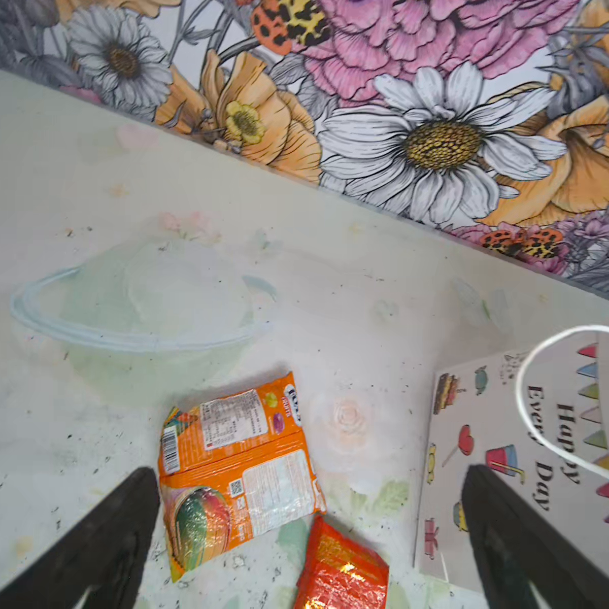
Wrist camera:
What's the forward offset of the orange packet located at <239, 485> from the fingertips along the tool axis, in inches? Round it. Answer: Roughly 6 inches.
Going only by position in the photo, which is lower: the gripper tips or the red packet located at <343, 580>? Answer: The red packet located at <343, 580> is lower in the photo.
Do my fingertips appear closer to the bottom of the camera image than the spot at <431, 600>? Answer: No.
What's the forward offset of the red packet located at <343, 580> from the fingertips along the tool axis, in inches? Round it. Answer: Roughly 4 inches.
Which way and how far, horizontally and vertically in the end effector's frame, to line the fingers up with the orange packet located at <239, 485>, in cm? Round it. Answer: Move the gripper 6 centimeters to the left and 20 centimeters down.
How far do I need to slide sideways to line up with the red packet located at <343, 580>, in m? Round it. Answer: My estimate is 0.03 meters to the right.
